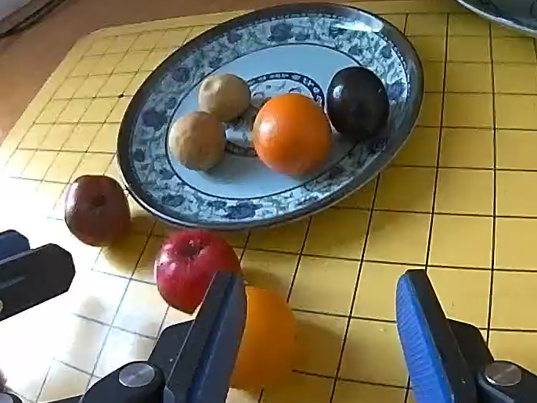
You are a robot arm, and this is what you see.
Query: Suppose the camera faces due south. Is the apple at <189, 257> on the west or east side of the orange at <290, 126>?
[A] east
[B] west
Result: [A]
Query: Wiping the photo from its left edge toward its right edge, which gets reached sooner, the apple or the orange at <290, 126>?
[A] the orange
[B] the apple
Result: [B]
